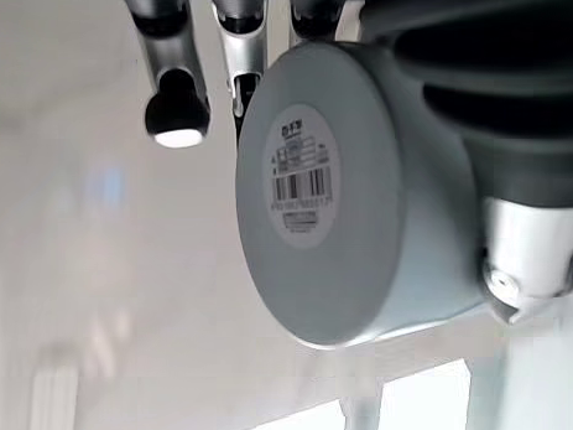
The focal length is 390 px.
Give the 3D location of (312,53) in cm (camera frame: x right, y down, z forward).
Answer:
(0.6, -3.8, 9.2)

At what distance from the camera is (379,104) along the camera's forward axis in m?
0.076

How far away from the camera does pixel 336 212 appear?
0.088 meters

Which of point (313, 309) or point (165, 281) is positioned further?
point (165, 281)

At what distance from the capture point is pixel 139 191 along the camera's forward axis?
2.417ft

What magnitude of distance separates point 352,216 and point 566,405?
5.651ft

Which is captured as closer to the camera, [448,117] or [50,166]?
[448,117]

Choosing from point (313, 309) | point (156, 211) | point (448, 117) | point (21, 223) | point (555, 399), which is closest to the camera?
point (448, 117)

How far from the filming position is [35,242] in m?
0.654

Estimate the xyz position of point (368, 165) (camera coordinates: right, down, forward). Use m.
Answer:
(0.017, -0.010, 0.079)

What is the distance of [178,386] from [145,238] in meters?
0.318

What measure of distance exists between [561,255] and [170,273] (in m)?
0.771

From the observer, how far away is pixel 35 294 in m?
0.661

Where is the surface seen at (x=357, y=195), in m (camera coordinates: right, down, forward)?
(0.015, -0.004, 0.082)

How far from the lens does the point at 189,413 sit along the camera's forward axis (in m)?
0.827

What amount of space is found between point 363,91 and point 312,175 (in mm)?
24

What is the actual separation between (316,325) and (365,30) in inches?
2.67

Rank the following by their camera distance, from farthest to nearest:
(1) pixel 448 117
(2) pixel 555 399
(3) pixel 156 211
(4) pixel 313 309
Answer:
(2) pixel 555 399, (3) pixel 156 211, (4) pixel 313 309, (1) pixel 448 117

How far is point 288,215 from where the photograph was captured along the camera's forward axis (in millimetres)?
103

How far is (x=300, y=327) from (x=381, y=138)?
5.6 cm

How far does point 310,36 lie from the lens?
11.8 cm

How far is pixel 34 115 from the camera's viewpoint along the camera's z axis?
639mm

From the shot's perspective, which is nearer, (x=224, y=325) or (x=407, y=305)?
(x=407, y=305)
